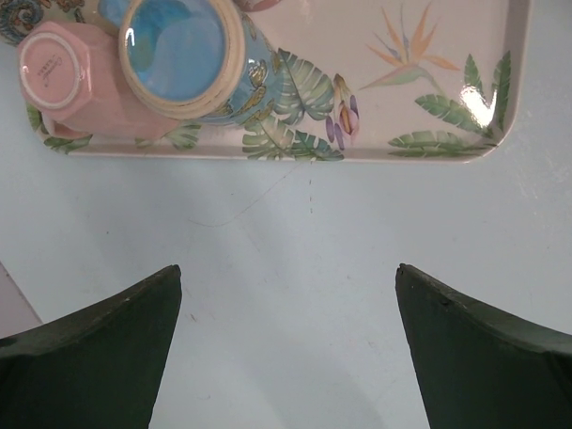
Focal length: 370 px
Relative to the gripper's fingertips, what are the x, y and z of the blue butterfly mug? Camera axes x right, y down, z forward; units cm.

[-5.4, -11.7, 6.9]

